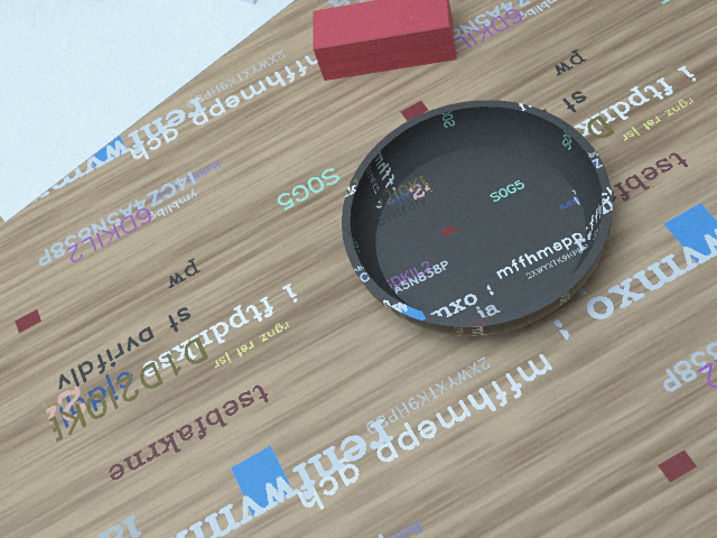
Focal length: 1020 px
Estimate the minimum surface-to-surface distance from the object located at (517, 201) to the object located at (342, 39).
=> 5.5 cm.
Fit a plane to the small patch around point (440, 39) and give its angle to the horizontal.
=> 90 deg.
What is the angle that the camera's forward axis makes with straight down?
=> 33 deg.
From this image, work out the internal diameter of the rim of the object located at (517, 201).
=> 13.0 cm.
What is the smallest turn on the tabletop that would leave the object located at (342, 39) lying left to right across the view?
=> 1 deg.
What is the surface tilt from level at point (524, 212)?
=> 0 deg.
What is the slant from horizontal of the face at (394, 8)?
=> 0 deg.
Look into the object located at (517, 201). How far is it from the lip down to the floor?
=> 2.4 cm.
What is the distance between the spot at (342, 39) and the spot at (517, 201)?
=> 14.6 cm.
